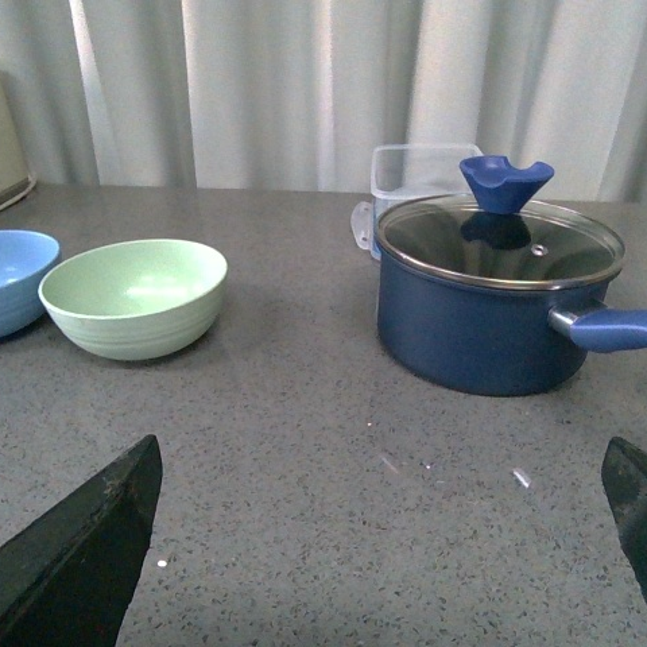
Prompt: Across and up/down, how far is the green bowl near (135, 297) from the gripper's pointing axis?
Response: Shift 6.8 in left and 5.3 in down.

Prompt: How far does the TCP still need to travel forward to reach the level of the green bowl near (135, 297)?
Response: Estimated 13.1 in.

